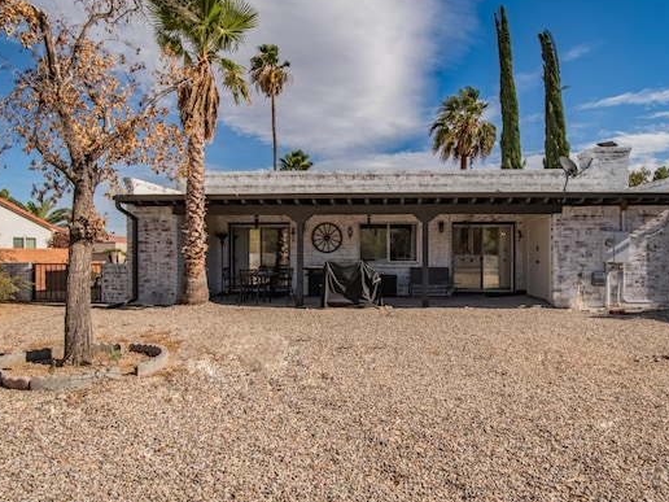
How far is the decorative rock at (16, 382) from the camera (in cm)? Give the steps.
Opposite edges: (1, 382), (29, 383)
Actual span ≈ 29.2 cm
Span in the image = √((29 − 1)² + (383 − 382)²) = 28 px
Focal length ≈ 450 px
Depth = focal length × actual span ÷ span in the image = 450 × 29.2 ÷ 28 = 469.3 cm
